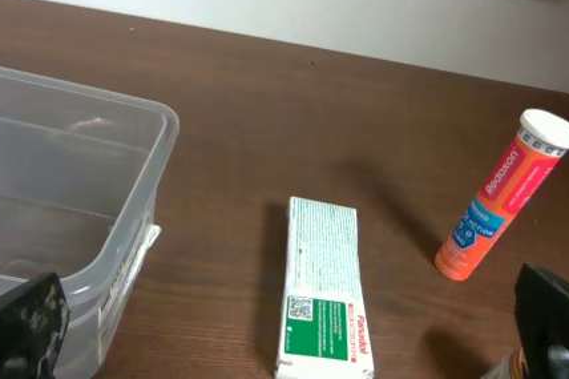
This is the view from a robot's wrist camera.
Hit the orange tube sideways toward the farthest side edge of the frame. Which way is that, right or left? left
If the camera were rotated 180 degrees about its viewing axis, would the orange tube appear to the left of the gripper? yes
